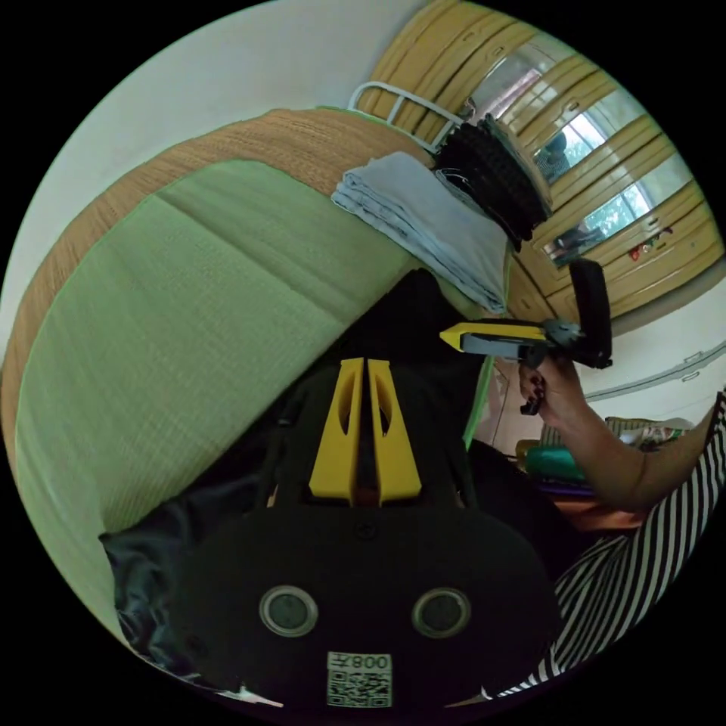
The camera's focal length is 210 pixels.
Prompt: How far away does the point at <429, 203> sit from the point where this was shot?
A. 8.5 cm
B. 37.8 cm
C. 4.0 cm
D. 17.9 cm
Response: B. 37.8 cm

Prompt: Which object, the point at <522, 286> or the point at <506, 246>, has more distance to the camera?
A. the point at <522, 286>
B. the point at <506, 246>
Response: A. the point at <522, 286>

Prompt: Give me the direct distance from the point at <189, 324> to the point at <522, 286>.
A. 728.3 cm
B. 69.1 cm
C. 332.2 cm
D. 151.6 cm
Response: D. 151.6 cm

Prompt: What's the range from the camera to the point at <321, 264>?
A. 30.0 cm
B. 8.4 cm
C. 15.9 cm
Response: A. 30.0 cm

Prompt: Please compare the point at <277, 190> and the point at <189, 324> and say which is nearer to the camera.
A. the point at <277, 190>
B. the point at <189, 324>
Response: B. the point at <189, 324>

